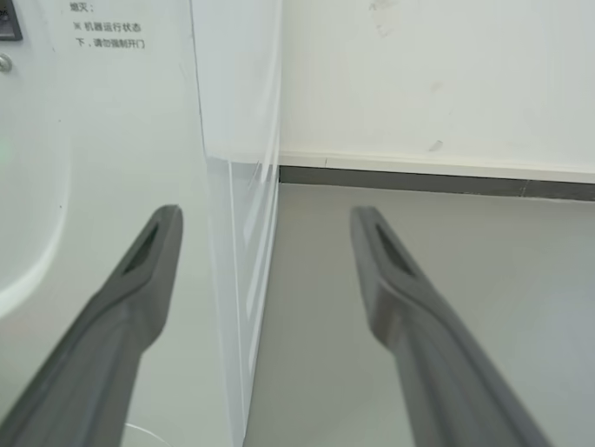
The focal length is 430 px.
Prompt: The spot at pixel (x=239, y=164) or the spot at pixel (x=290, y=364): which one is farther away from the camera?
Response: The spot at pixel (x=290, y=364).

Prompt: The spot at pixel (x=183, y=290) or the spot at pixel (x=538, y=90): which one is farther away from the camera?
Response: The spot at pixel (x=538, y=90).

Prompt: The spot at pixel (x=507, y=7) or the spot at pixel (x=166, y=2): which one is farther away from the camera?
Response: The spot at pixel (x=507, y=7).

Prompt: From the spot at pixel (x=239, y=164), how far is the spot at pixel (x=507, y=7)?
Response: Approx. 0.646 meters.

